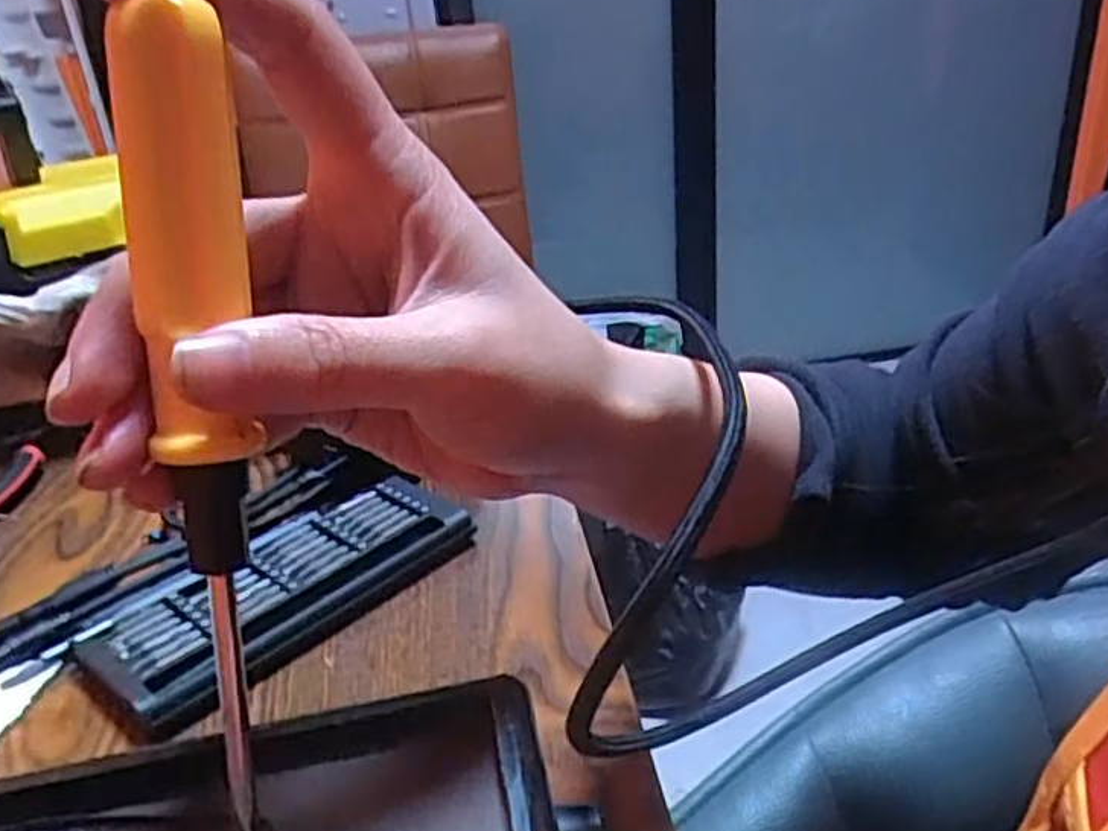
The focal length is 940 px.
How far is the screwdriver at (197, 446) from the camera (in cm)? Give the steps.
Edges: (161, 0), (254, 828)
Real span across the view ≈ 15.8 cm
Span in pixels = √((254 - 161)² + (828 - 0)²) = 833 px
Distance = focal length · real span / span in pixels = 940 · 15.8 / 833 = 17.8 cm
